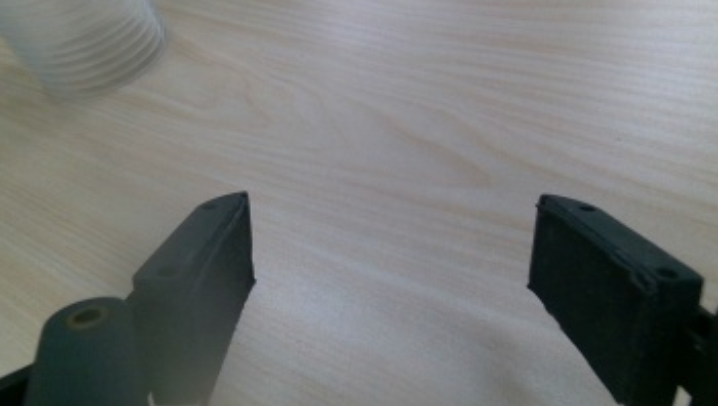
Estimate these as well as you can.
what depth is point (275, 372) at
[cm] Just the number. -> 13
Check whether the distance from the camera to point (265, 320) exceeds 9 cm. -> yes
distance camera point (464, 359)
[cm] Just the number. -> 13
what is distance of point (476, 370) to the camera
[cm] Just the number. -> 13
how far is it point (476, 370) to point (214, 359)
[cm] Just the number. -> 8
